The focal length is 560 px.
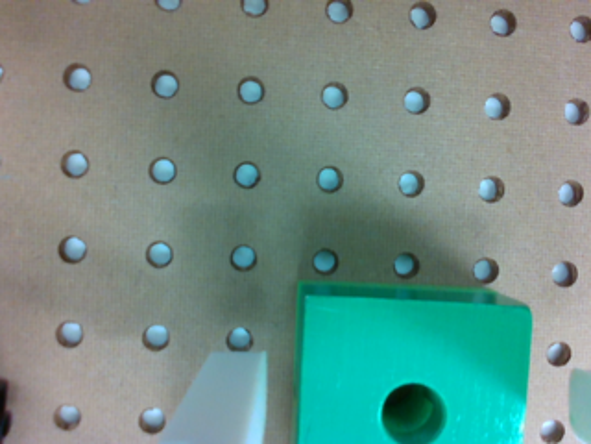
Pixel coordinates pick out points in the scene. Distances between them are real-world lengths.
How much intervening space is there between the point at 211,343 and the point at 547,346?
4.17 inches

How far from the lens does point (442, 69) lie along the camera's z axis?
6.87 inches

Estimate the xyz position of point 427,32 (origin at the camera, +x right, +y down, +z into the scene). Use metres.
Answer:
(0.040, -0.057, 0.174)

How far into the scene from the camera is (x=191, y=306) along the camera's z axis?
0.567 ft

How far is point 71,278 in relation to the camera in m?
0.170

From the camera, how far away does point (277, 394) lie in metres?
0.176

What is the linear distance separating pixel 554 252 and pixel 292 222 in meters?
0.083

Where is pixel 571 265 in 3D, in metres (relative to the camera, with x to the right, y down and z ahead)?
(0.087, 0.014, 0.181)

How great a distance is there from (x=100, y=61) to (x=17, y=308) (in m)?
0.077

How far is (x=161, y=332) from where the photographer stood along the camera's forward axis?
0.174 m

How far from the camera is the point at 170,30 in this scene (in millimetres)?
169

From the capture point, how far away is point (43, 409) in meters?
0.172

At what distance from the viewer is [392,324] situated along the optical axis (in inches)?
5.70

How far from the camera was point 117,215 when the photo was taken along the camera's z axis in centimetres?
17.0

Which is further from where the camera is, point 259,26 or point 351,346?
point 259,26

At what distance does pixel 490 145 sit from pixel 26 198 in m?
0.141

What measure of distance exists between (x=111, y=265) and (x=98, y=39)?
0.067 metres

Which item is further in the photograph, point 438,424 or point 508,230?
point 508,230

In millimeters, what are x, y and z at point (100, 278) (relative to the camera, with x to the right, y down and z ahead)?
(-59, 17, 171)

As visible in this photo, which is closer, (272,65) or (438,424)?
(438,424)

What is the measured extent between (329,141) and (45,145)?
8.4cm
